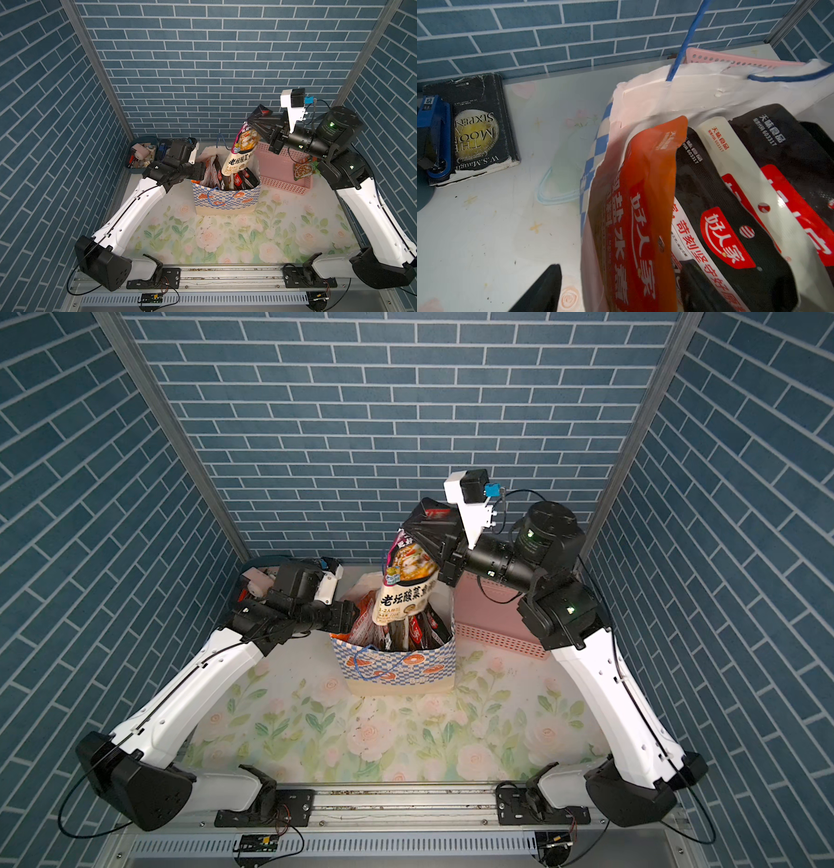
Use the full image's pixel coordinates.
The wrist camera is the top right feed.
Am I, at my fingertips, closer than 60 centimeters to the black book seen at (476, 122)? Yes
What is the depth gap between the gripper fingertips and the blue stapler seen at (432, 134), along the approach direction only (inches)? Roughly 9.0 inches
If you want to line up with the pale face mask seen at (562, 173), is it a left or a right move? Left
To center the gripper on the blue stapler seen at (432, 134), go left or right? Left
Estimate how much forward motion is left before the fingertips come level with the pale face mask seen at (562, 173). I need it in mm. Roughly 259 millimeters
